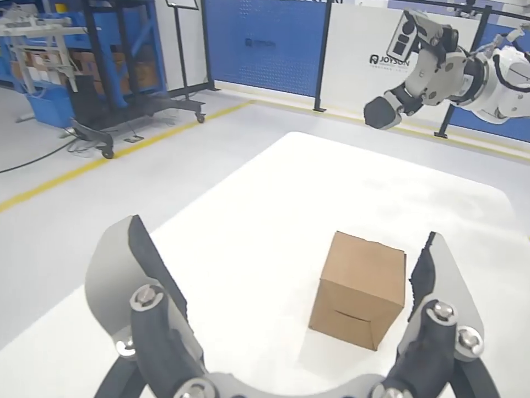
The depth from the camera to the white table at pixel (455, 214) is 0.531 m.
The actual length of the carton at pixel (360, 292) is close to 0.110 m.
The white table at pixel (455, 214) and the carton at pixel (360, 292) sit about 0.408 m from each other.
